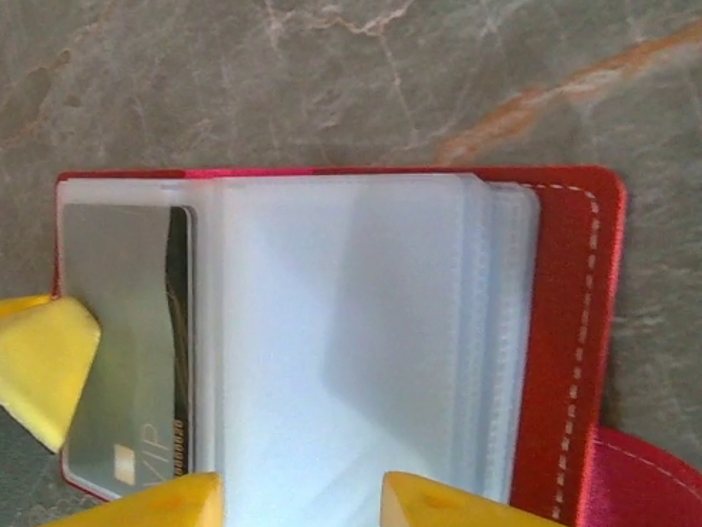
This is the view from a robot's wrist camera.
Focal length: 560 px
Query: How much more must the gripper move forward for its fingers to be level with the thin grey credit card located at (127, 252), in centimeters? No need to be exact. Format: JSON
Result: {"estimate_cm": 7}
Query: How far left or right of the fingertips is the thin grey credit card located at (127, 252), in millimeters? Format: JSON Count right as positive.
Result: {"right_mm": -47}
